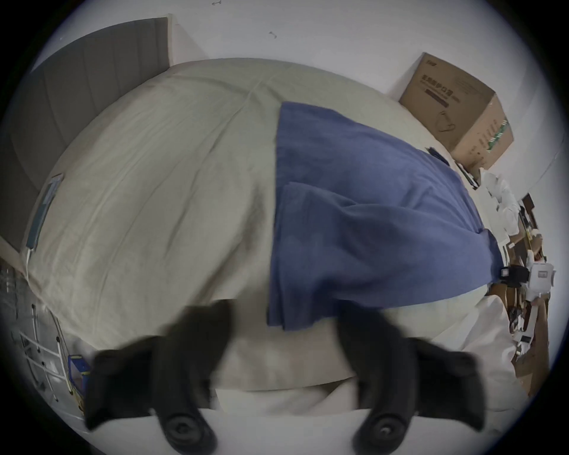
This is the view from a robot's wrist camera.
Let me know the depth of point (268, 371). Roughly is fine. The depth of point (268, 371) is 97 millimetres.
Let me know the depth of point (371, 278). Roughly is fine. The depth of point (371, 278) is 141 millimetres.
Let me know the depth of point (311, 144). Roughly is fine. The depth of point (311, 144) is 212 millimetres.
Let me know the depth of point (178, 129). Roughly is fine. The depth of point (178, 129) is 189 millimetres.
Let me know the depth of point (247, 166). Roughly is fine. The depth of point (247, 166) is 173 millimetres.
